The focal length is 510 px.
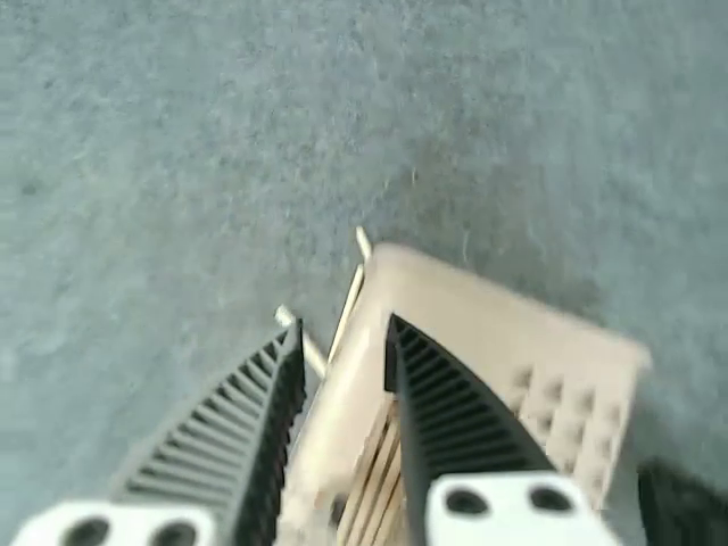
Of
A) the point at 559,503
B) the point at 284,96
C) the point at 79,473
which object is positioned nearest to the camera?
the point at 559,503

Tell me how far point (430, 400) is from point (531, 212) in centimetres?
25.5

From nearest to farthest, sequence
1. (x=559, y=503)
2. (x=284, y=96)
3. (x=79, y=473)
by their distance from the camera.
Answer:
(x=559, y=503) < (x=79, y=473) < (x=284, y=96)

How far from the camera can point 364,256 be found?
0.32 meters

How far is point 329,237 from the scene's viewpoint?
1.038 feet

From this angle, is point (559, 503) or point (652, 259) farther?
point (652, 259)

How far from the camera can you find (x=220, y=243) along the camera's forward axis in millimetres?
309

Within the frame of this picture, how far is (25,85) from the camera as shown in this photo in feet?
1.04

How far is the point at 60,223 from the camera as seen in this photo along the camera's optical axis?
30.4 centimetres

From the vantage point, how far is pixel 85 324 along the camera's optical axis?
11.57 inches

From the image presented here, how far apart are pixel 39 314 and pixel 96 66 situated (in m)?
0.16

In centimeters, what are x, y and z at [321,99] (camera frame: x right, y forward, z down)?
(-2.8, 33.2, -11.2)

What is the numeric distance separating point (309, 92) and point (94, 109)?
0.13 meters

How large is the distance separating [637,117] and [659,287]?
0.12m

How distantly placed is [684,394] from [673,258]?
0.09 metres

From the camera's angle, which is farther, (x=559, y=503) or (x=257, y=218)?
(x=257, y=218)

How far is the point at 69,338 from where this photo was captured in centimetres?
29.2

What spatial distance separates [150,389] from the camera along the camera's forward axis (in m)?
0.29

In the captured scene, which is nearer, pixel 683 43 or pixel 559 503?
pixel 559 503

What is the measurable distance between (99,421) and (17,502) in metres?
0.06

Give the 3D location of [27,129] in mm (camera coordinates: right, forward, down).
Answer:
(-204, 311, -87)

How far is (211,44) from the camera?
0.33m

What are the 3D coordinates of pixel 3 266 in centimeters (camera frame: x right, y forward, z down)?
(-20.7, 29.6, -0.4)
